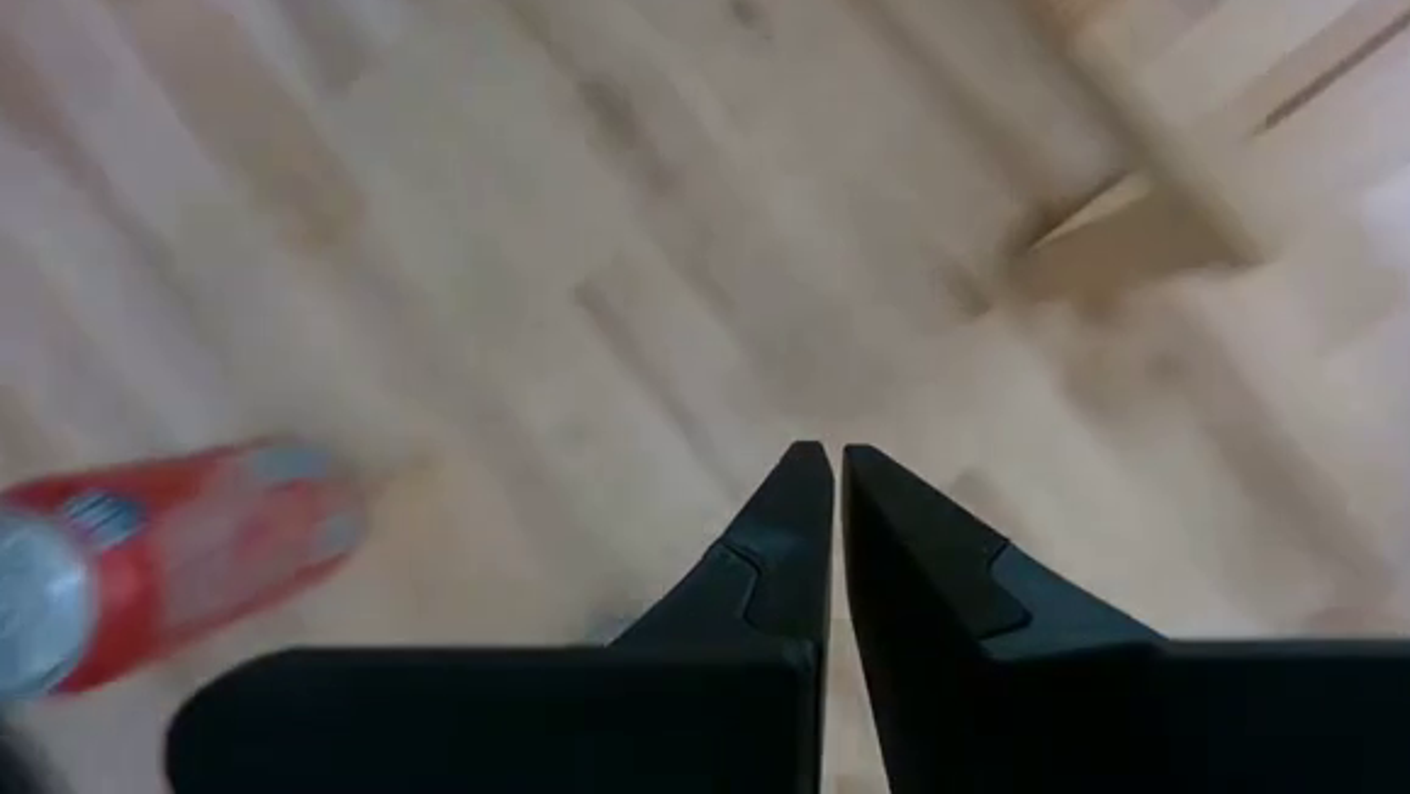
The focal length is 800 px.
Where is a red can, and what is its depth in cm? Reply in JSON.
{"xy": [154, 549], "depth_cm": 23.0}
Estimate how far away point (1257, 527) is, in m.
0.308
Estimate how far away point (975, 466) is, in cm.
31.6
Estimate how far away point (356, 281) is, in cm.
33.3
